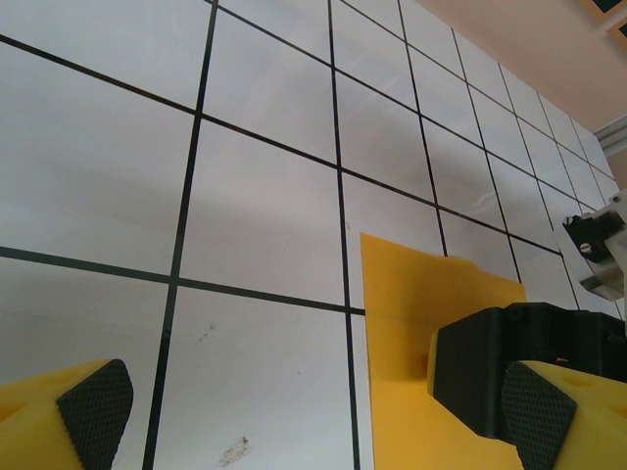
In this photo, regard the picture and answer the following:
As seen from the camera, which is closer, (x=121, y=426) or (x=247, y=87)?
(x=121, y=426)

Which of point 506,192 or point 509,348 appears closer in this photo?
point 509,348

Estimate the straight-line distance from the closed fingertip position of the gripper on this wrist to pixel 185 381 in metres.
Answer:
0.09

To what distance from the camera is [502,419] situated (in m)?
0.17

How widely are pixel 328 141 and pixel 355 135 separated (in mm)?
30

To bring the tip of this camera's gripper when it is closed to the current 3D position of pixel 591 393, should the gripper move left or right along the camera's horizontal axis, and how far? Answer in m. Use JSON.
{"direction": "right", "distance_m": 0.052}

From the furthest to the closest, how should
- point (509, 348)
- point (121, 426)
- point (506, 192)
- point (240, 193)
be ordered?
point (506, 192) > point (240, 193) > point (509, 348) > point (121, 426)

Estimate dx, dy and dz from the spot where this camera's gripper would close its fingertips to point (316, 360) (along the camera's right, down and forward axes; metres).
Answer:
(0.001, 0.030, 0.107)

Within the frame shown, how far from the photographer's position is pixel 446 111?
39.2cm

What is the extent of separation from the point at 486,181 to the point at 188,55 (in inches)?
11.63

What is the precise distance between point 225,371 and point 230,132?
134mm

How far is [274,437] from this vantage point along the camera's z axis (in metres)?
0.17

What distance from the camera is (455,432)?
234 mm

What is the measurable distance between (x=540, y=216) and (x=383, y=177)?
23.8 cm

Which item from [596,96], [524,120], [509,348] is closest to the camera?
[509,348]

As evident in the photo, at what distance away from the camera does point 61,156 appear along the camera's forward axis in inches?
6.66

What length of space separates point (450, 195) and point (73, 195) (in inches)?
11.05

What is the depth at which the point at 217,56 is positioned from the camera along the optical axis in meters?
0.24

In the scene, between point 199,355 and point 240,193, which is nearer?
point 199,355

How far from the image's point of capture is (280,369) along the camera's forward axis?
187 mm

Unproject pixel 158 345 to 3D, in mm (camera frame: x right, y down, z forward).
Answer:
(-64, 45, 162)

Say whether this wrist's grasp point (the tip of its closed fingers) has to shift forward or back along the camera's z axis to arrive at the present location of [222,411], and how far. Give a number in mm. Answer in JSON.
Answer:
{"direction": "forward", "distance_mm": 72}

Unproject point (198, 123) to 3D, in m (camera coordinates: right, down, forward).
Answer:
(-0.064, -0.064, 0.217)

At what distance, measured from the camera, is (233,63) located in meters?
0.25

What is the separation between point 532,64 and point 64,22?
2.016ft

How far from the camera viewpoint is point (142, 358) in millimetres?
156

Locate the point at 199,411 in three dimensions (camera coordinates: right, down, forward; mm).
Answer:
(-47, 73, 160)
